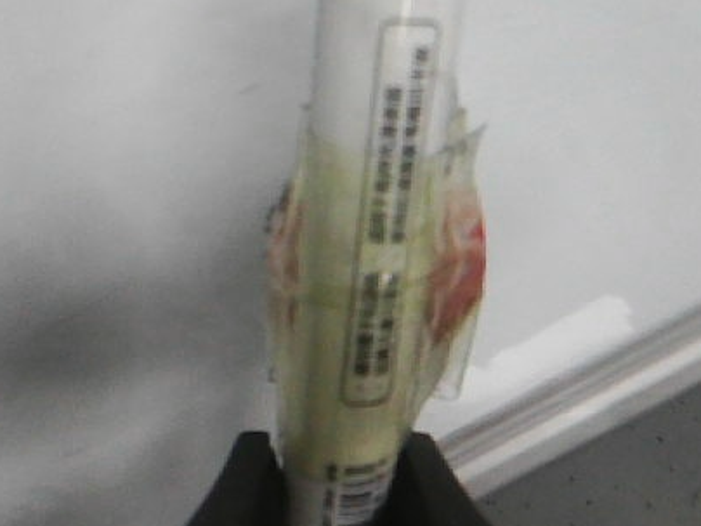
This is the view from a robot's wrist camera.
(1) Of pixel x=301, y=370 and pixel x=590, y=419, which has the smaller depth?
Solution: pixel x=301, y=370
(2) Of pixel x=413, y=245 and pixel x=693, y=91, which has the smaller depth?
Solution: pixel x=413, y=245
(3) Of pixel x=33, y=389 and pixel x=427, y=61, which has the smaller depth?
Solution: pixel x=427, y=61
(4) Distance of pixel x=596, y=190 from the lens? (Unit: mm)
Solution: 175 mm
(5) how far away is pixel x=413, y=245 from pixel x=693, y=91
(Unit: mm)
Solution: 103 mm
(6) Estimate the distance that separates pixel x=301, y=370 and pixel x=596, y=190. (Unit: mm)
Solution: 98 mm
